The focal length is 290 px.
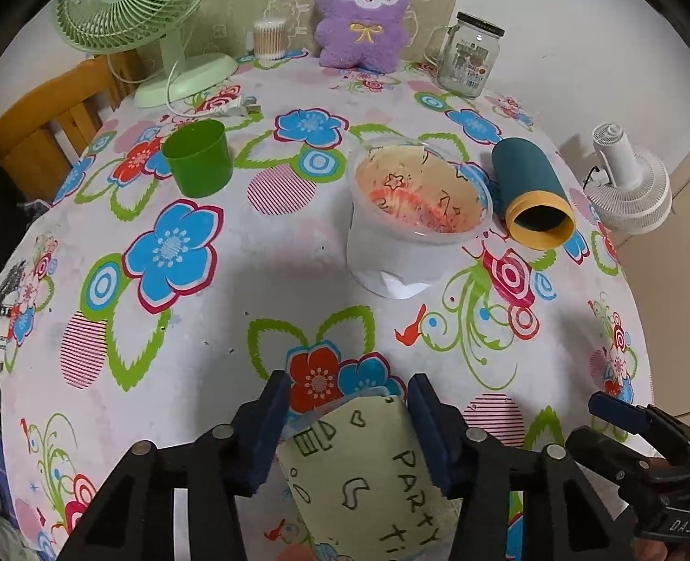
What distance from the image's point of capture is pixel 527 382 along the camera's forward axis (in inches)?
6.39

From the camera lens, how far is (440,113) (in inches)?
12.18

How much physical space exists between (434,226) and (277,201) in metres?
0.116

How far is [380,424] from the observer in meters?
0.093

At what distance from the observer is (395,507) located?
0.074 meters

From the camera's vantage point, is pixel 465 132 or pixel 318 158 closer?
pixel 318 158

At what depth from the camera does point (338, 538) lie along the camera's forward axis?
0.234 ft

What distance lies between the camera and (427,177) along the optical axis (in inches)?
6.49

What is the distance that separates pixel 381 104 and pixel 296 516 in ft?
1.296

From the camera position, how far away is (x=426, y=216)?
18.1 cm

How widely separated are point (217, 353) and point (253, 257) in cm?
6.7

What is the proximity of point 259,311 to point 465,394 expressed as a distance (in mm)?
138

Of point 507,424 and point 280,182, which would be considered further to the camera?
point 280,182

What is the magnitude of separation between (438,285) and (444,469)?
14.0 centimetres

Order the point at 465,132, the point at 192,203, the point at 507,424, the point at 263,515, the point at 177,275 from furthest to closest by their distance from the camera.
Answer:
the point at 465,132, the point at 192,203, the point at 177,275, the point at 507,424, the point at 263,515

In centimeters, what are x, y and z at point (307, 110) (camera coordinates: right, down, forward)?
(-4.1, -18.9, 27.5)

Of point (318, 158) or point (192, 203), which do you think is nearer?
point (192, 203)

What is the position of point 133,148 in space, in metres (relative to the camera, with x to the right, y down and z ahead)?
(-0.241, -0.158, 0.236)

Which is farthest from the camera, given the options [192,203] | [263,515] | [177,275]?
[192,203]

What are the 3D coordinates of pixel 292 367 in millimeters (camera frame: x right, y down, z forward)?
(-30, 49, 155)

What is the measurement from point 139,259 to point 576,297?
14.71 inches

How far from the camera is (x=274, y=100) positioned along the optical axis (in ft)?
0.931

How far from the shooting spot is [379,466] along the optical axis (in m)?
0.084
